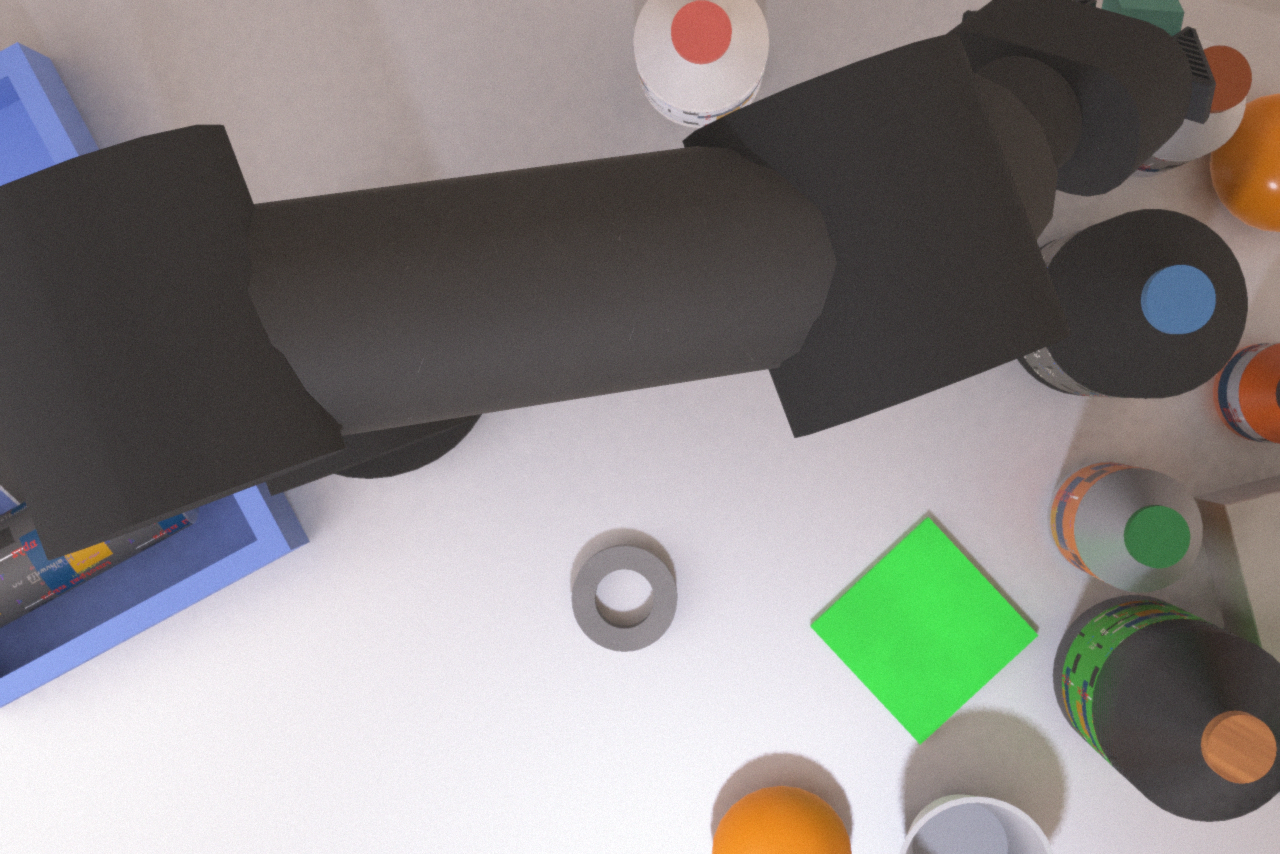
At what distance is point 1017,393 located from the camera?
1.57 m

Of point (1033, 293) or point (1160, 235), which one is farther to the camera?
point (1160, 235)

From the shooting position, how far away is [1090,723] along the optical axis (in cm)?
142.6

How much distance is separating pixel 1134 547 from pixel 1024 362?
188 mm

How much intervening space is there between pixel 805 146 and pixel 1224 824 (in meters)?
0.72

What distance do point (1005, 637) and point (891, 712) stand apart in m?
0.07

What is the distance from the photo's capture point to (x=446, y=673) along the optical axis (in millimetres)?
1576

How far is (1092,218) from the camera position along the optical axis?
1565mm

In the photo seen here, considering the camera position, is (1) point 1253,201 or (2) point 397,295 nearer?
(2) point 397,295

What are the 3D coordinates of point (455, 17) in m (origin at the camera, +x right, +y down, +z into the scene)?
(-0.100, -0.223, 1.570)

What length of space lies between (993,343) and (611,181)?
14.0 cm

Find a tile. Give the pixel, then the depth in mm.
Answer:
(924,630), 1562 mm

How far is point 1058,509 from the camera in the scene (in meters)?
1.52

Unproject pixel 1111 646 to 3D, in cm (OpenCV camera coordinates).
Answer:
(23.3, 10.8, 142.5)

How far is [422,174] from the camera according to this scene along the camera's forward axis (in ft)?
5.16

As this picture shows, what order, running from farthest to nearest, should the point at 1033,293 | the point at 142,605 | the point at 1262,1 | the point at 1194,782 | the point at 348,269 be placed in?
the point at 1262,1
the point at 142,605
the point at 1194,782
the point at 1033,293
the point at 348,269

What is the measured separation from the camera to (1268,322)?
1.56 m

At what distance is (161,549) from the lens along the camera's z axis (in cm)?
157.5
